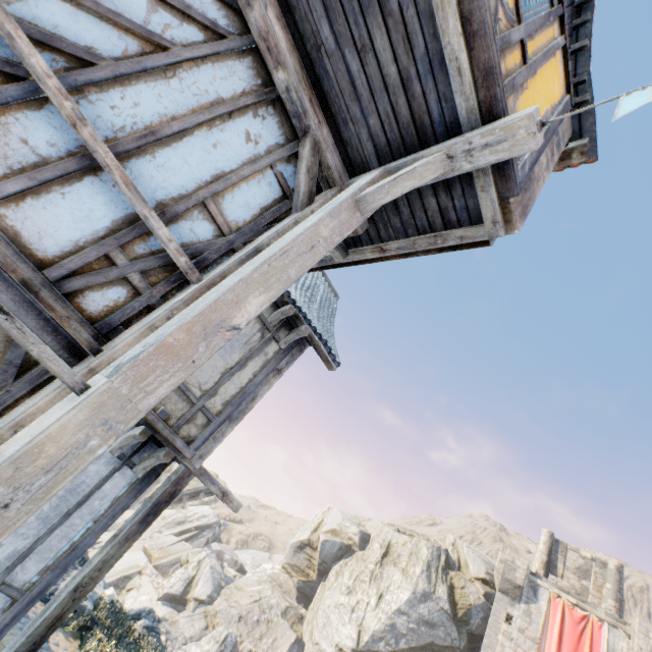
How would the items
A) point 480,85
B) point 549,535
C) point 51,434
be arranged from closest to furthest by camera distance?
1. point 51,434
2. point 480,85
3. point 549,535

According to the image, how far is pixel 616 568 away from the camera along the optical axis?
2675cm

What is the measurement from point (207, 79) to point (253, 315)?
2.30 m

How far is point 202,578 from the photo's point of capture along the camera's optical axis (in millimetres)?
29828

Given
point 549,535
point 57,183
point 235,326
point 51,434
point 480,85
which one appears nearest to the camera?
point 51,434

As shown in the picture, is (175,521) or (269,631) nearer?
(269,631)

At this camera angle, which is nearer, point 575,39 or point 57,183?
point 57,183

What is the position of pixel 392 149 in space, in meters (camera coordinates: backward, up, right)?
(-3.17, 1.72, 0.65)

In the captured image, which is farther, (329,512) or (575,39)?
(329,512)

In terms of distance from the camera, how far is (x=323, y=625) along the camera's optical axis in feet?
86.8

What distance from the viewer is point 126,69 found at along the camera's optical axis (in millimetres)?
2406

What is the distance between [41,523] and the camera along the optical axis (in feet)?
14.3

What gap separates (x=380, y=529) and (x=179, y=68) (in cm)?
3964

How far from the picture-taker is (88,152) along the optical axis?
7.40 feet

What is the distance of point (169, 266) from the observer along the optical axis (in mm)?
2682

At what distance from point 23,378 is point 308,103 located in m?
3.24

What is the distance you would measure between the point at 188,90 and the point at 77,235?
5.13ft

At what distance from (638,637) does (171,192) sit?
34.2 meters

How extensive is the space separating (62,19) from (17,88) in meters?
0.62

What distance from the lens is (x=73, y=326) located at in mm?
2025

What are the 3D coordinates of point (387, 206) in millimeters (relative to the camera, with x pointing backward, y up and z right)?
(-3596, 1320, 680)

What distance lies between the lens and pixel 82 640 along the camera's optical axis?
768 cm

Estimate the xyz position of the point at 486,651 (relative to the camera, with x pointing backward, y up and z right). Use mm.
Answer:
(-22203, -22168, 10928)
